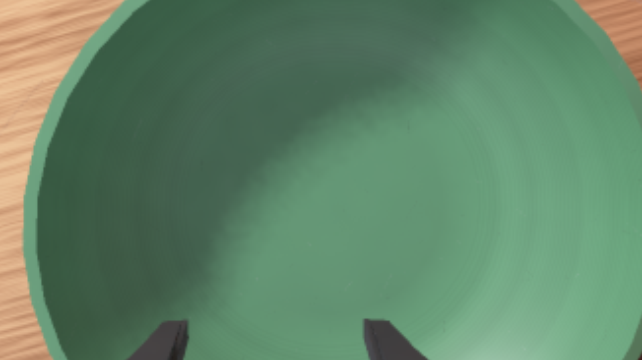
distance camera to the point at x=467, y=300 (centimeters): 18.5
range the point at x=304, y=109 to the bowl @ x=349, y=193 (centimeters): 2.5
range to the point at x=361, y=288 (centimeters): 18.5
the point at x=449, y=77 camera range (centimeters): 17.0
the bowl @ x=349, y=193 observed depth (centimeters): 17.9
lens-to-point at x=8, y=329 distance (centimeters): 18.5
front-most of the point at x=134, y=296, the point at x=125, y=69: point at x=125, y=69
